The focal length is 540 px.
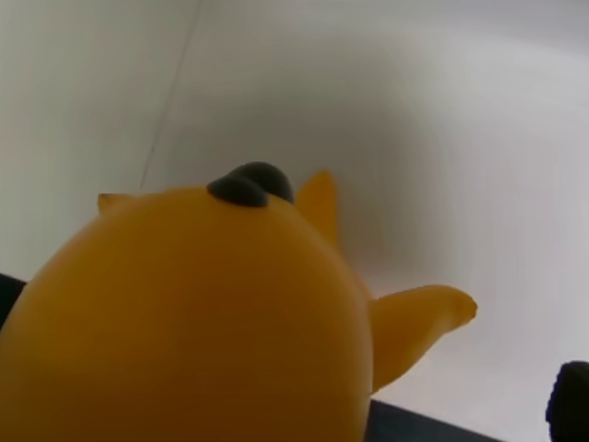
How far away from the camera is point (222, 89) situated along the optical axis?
0.208 meters

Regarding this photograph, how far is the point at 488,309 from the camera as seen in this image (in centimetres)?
18.4

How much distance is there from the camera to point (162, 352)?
0.071m

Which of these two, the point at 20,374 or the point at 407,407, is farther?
the point at 407,407

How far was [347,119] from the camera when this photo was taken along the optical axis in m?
0.200

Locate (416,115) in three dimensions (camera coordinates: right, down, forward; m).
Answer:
(0.043, -0.038, 0.197)

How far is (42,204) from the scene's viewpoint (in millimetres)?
211

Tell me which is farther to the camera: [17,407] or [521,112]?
[521,112]

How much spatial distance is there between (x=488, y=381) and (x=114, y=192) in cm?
15.0

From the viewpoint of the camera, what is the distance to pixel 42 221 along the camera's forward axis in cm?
20.9

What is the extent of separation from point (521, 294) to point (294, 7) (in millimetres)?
132

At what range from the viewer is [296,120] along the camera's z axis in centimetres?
20.2

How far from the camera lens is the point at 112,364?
0.229ft

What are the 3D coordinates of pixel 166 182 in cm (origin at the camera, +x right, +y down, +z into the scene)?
(-4.9, -1.5, 20.5)

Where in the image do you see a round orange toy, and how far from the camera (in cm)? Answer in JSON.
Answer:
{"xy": [181, 377], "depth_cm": 7.0}

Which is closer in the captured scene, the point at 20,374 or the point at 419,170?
the point at 20,374

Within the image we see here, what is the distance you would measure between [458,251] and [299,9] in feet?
0.353

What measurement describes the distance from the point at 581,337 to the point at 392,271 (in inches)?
2.48
